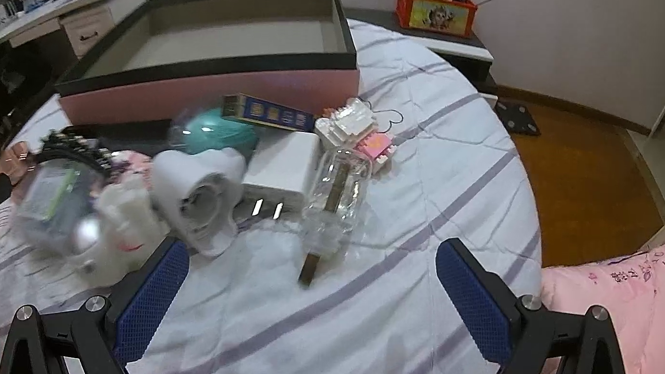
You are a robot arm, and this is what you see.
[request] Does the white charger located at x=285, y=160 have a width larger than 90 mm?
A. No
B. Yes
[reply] A. No
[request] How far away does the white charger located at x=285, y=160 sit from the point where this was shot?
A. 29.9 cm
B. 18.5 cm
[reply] B. 18.5 cm
